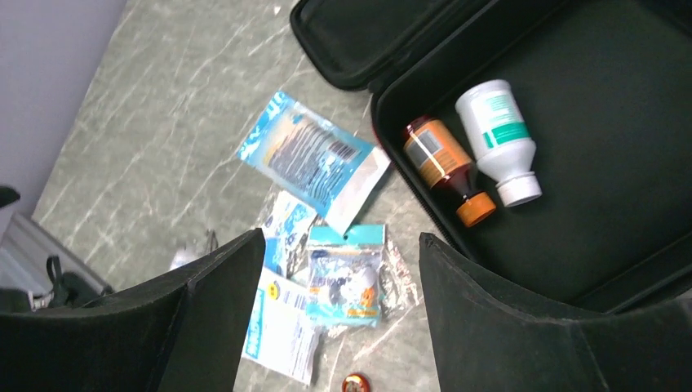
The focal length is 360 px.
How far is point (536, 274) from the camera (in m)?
0.29
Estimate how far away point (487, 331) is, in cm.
7.2
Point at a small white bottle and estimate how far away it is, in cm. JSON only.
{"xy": [503, 146], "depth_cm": 27.6}
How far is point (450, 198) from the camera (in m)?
0.30
